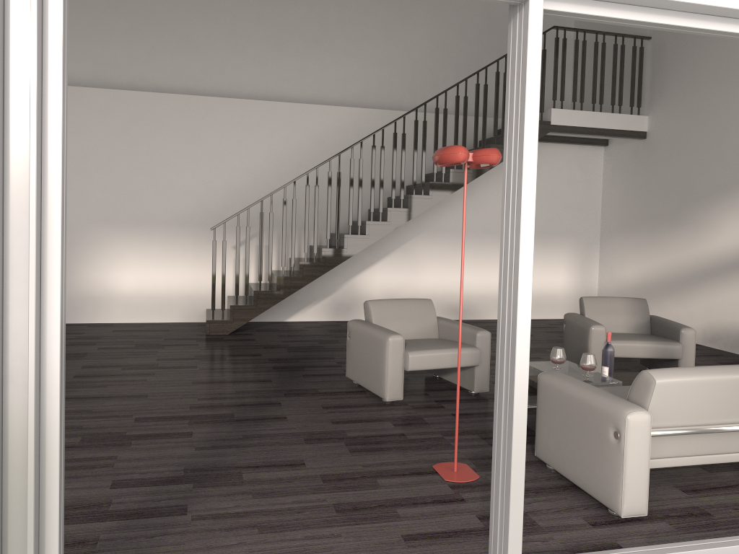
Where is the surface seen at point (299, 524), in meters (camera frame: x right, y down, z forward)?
(-0.31, 1.23, 2.89)

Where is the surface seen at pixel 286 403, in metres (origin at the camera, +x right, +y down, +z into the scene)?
(-0.62, 1.14, 4.82)

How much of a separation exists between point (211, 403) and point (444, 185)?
4.56 meters

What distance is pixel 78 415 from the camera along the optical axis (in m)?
4.40

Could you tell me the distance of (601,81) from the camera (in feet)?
28.7

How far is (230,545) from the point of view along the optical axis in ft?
8.82

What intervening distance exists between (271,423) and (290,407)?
16.1 inches

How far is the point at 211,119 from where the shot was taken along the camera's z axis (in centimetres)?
847

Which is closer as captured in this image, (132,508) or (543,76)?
(132,508)

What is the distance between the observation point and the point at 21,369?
1880 millimetres

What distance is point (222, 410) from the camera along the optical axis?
15.1 feet

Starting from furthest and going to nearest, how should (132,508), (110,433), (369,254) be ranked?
(369,254) → (110,433) → (132,508)

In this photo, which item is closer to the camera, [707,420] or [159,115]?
[707,420]

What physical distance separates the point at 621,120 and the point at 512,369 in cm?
753

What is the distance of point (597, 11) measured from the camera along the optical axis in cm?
237

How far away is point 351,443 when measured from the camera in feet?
13.0

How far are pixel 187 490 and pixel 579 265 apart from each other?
796 cm

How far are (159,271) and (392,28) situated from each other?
515 centimetres

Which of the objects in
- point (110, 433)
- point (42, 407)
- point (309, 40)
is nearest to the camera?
point (42, 407)

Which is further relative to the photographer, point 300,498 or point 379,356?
point 379,356

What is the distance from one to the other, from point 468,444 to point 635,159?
659cm

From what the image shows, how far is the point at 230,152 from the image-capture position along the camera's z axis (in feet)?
28.1

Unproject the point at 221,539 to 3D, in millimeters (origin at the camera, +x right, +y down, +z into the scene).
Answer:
(-634, 1230, 2734)
